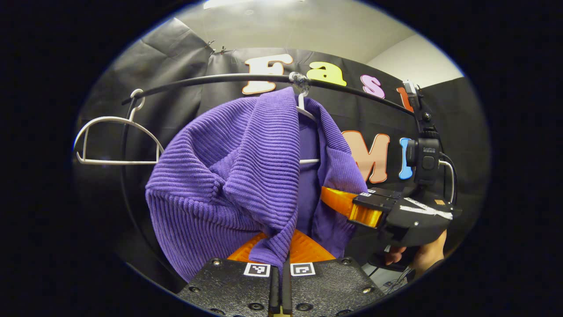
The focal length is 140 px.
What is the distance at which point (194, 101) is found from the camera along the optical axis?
48.1 cm

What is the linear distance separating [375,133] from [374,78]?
482mm

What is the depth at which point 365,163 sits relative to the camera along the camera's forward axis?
554 mm

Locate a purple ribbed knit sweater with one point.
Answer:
[228, 176]

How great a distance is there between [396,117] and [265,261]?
36.43 inches

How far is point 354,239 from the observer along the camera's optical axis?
0.548 m

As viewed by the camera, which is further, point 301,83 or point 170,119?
point 170,119

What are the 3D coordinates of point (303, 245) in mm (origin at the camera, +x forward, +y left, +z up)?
(93, -18, -78)

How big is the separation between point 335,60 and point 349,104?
0.394m

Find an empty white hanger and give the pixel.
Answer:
(116, 141)

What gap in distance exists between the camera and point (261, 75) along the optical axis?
0.632 feet

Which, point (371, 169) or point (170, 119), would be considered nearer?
point (170, 119)

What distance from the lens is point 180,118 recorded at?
16.72 inches

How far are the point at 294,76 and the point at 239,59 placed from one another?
698 mm

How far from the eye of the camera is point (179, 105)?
41.1 cm

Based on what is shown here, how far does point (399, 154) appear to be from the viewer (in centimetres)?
56.4

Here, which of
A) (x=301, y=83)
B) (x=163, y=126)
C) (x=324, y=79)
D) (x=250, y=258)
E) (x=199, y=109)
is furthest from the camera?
(x=324, y=79)

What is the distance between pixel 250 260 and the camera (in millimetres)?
70

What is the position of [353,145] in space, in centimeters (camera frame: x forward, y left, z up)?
(54.7, -31.0, 7.1)

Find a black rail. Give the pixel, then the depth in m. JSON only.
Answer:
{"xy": [211, 81], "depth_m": 0.180}
